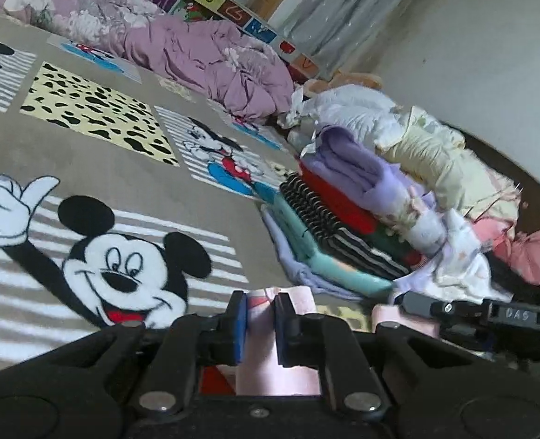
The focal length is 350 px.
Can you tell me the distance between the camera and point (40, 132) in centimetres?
34.6

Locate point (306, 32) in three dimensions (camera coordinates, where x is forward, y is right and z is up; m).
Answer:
(1.594, 0.193, 0.958)

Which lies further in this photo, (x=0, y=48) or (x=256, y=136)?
(x=256, y=136)

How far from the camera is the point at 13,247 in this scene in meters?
0.206

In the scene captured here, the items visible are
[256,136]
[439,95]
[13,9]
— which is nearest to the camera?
[13,9]

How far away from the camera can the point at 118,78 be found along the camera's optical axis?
0.726 meters

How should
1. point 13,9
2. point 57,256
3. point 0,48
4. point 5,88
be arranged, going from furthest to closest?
point 13,9, point 0,48, point 5,88, point 57,256

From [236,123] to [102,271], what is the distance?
93.4cm

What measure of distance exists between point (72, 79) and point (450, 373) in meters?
0.707

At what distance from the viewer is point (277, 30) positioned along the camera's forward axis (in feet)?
5.053

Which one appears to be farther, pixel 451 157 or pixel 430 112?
pixel 430 112

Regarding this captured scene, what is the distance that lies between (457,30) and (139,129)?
6.023 ft

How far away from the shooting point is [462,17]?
1500 mm

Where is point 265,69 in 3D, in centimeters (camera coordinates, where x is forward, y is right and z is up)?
(135.1, -1.6, 62.6)

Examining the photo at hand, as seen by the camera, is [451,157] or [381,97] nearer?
[451,157]

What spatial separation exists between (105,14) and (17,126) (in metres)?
0.831

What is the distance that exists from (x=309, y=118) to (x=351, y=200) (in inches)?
36.46

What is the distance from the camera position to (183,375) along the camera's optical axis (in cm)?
6.6

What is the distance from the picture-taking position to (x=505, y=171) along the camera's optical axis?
1217 millimetres

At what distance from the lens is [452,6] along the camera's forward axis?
61.08 inches

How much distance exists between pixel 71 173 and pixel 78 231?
0.097 metres

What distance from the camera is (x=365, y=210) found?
43.4cm

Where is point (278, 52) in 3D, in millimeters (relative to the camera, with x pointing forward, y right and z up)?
(1595, 47, 835)
